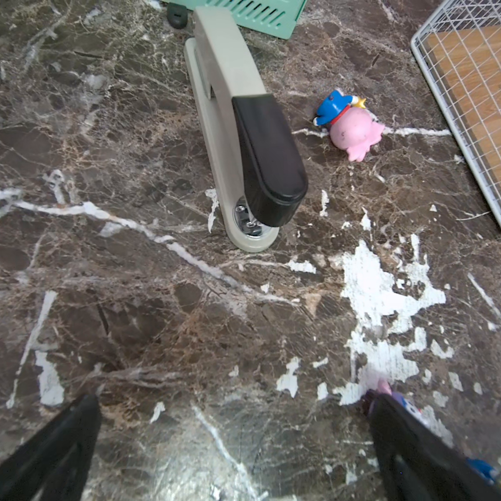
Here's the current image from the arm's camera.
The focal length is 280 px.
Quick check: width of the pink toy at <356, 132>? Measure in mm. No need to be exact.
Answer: 34
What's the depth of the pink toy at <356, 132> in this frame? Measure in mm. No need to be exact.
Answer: 205
